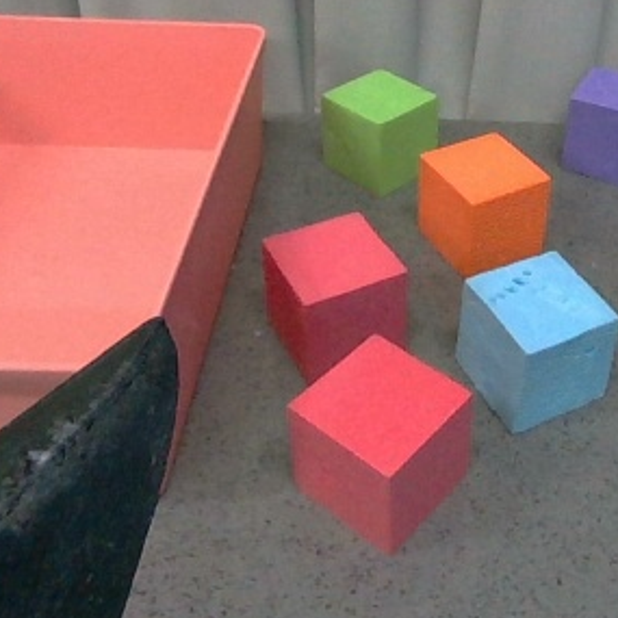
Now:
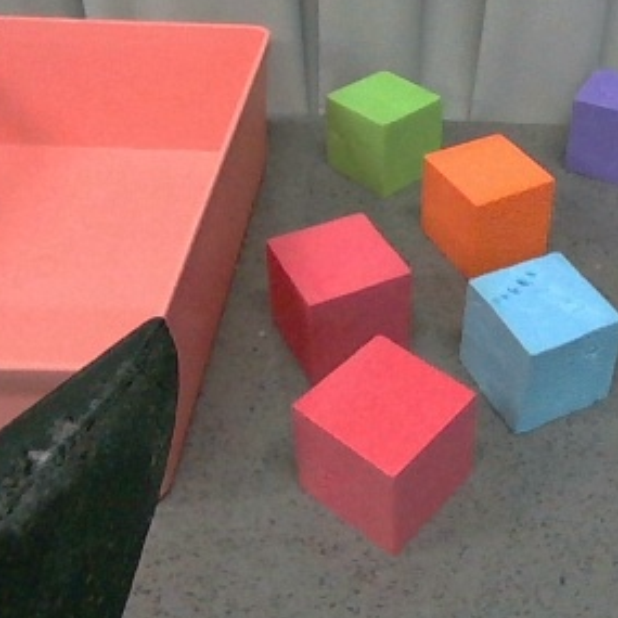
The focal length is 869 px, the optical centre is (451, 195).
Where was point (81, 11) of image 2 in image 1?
[76, 10]
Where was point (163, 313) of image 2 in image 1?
[160, 313]
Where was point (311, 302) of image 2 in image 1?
[306, 302]
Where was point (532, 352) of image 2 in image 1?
[528, 351]
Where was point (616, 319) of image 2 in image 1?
[613, 318]
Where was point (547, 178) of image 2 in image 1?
[543, 177]
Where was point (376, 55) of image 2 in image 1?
[372, 53]
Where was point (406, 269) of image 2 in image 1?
[402, 269]
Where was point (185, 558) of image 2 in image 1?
[180, 558]
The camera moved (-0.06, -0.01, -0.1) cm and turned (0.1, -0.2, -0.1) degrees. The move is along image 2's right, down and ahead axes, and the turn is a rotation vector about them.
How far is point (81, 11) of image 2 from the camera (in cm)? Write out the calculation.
Match in image 1: (76, 10)
Lens distortion: small
Without the rotation = (76, 10) rotated by (-0.1, 0.2, 0.1) degrees = (80, 11)
Shift in x = 80 - 81 = -1 px, too small to triangulate
Depth by eye ~ 69.7 cm
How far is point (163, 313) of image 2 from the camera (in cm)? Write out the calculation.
Match in image 1: (160, 313)
Lens distortion: small
Without the rotation = (160, 313) rotated by (-0.1, 0.2, 0.1) degrees = (163, 314)
Shift in y = 314 - 313 = 1 px, too small to triangulate
Depth by eye ~ 35.8 cm
